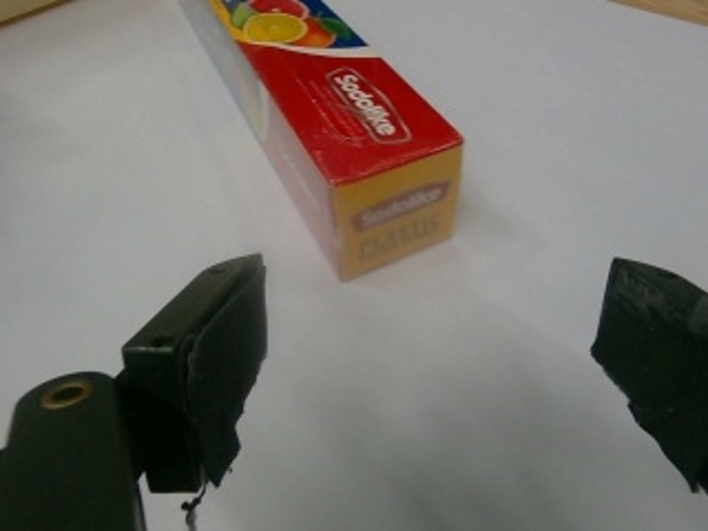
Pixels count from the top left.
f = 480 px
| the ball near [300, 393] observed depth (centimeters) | not in the image |
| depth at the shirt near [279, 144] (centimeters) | shirt not visible |
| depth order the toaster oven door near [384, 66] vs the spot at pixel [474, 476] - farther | not in the image |
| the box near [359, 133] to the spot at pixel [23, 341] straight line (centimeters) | 15.0 |
